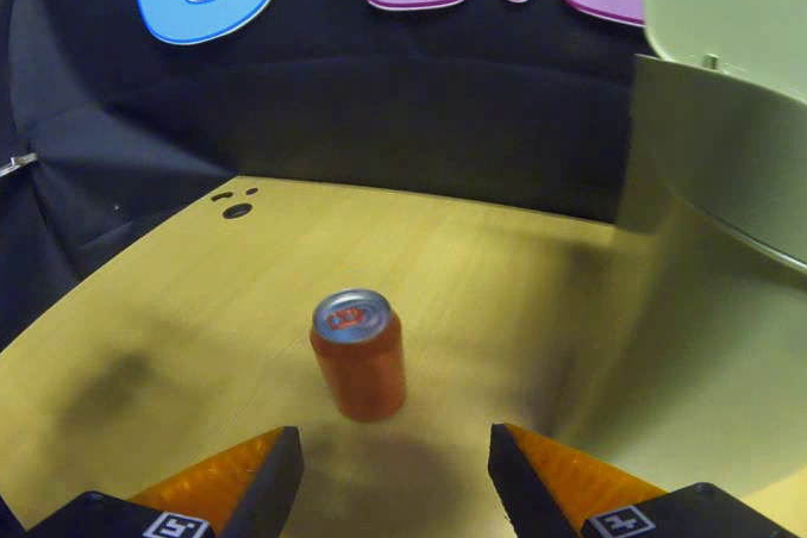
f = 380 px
* **the pop can at <358, 354> width:** 5.4cm
* **farther from viewpoint the pop can at <358, 354> vs the desktop at <163, 346>:** The desktop
